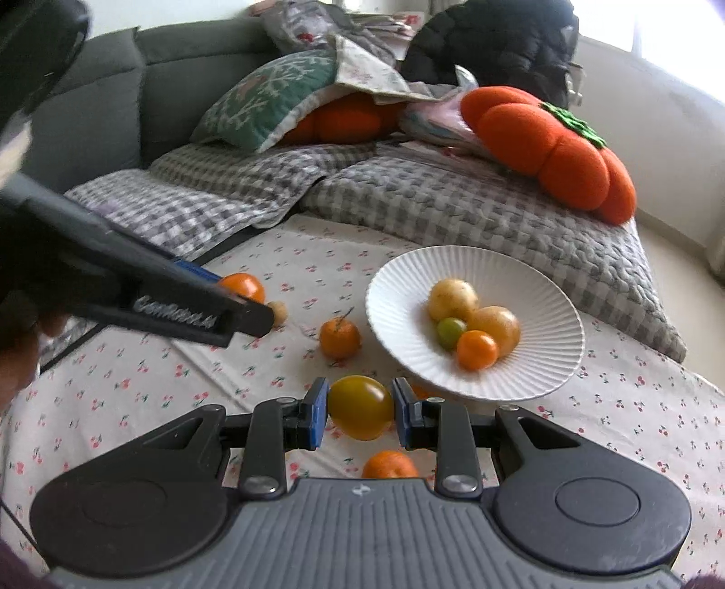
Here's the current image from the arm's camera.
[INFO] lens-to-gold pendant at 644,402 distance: no gold pendant in this image
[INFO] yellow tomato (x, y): 361,406
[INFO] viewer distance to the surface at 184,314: 3.6 inches
